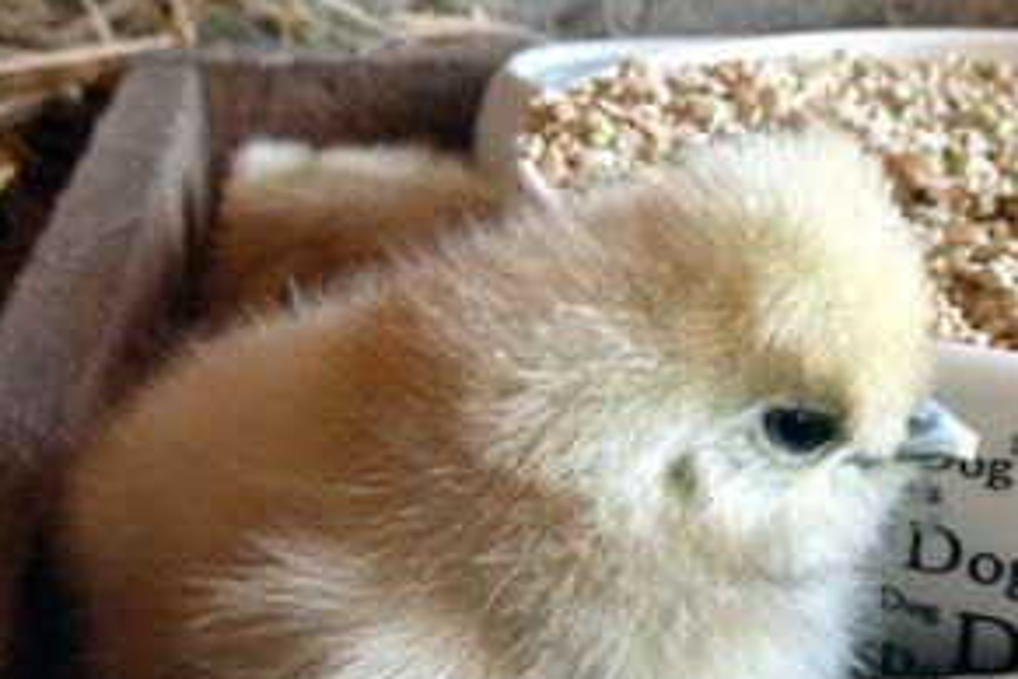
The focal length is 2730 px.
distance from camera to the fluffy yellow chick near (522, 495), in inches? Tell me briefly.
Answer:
About 9.9 inches.
